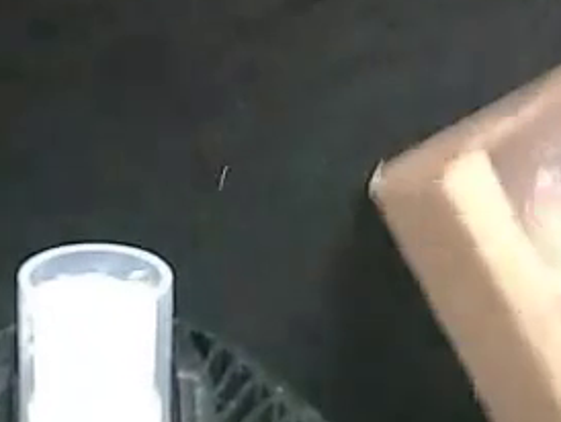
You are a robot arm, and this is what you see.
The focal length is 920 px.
| point (213, 236) distance from lens (cm) | 19.9 |
| distance from point (21, 156) to point (252, 66) (cm) | 5.3 |
| depth reading for point (29, 181) (cm) | 19.1 |
| point (478, 13) distance to camera (cm) | 20.7 |
| point (252, 66) camera distance (cm) | 20.2 |
| range to point (494, 58) (cm) | 20.8 |
